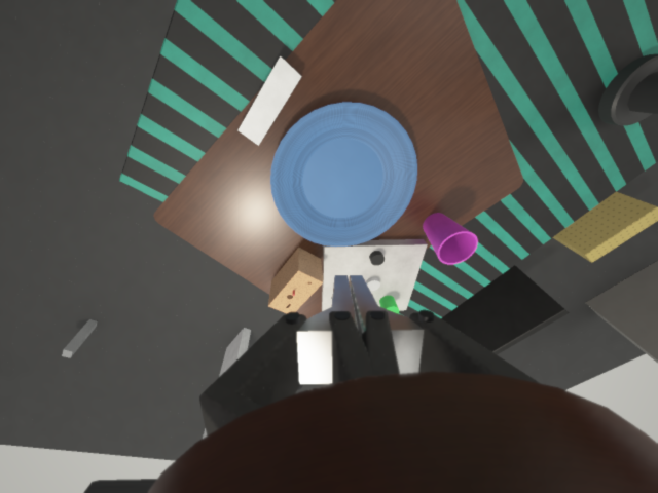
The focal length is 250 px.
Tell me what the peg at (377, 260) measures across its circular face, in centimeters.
2.7 centimeters
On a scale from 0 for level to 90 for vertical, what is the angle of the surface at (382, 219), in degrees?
26°
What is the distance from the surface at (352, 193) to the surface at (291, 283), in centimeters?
19.0 centimeters
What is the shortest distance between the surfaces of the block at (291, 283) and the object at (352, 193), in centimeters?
3.6 centimeters
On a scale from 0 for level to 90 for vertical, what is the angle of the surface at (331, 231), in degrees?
25°
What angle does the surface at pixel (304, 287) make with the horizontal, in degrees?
1°
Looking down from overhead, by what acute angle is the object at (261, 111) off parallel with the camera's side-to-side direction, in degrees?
51°
